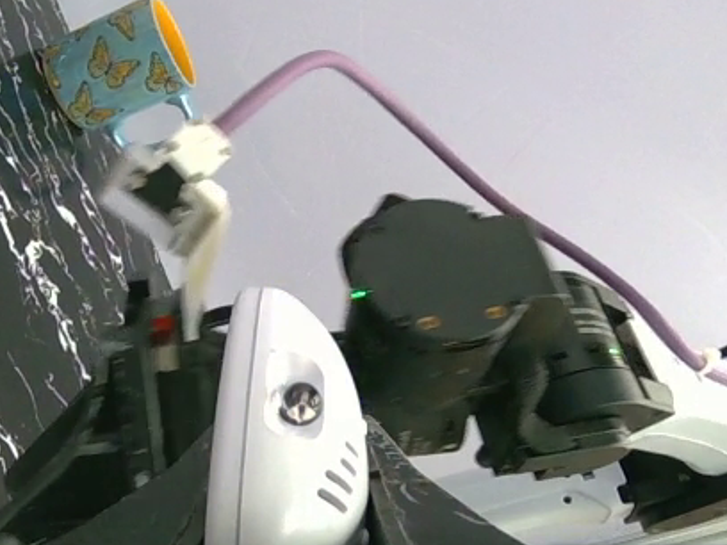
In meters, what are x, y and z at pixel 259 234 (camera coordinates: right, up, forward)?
(-0.121, 0.043, 0.806)

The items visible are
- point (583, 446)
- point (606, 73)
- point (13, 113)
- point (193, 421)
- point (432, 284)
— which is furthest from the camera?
point (606, 73)

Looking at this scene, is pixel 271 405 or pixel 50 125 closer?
pixel 271 405

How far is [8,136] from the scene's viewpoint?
512mm

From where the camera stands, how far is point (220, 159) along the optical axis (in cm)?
24.5

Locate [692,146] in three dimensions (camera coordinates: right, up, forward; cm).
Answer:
(35.0, 13.2, 78.6)

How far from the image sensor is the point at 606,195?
0.794m

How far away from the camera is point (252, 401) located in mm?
82

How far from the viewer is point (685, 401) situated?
1.128 feet

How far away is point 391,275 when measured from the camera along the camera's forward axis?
220 millimetres

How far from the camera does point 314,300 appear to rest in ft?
2.663

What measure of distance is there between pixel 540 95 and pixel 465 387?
0.606m

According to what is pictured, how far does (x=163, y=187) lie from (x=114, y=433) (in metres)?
0.088

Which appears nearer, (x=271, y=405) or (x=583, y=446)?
(x=271, y=405)

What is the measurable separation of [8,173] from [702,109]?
0.688 metres

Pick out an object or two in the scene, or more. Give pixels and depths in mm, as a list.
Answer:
- remote control (277, 496): 76 mm

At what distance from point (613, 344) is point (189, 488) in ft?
0.804

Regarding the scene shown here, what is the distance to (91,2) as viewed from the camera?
770mm
